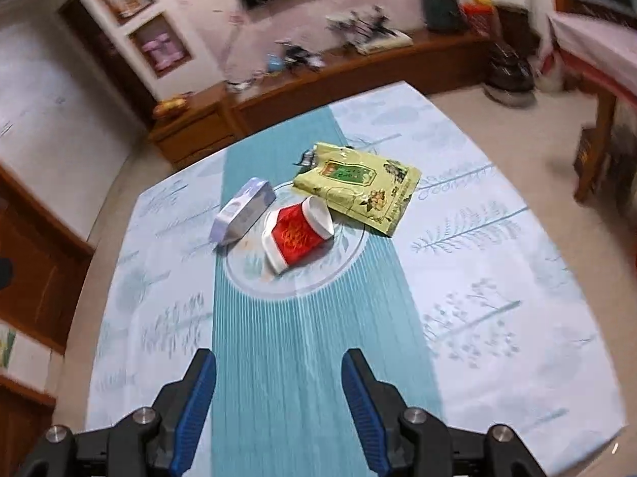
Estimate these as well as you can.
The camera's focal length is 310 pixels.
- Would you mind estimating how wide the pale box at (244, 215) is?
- Just about 4.8 centimetres.
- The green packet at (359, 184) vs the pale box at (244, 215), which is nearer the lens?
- the green packet
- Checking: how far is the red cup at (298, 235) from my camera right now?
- I'd say 35.0 centimetres.
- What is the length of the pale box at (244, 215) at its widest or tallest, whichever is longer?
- around 11.6 centimetres
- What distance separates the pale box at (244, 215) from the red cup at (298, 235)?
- approx 10.3 centimetres
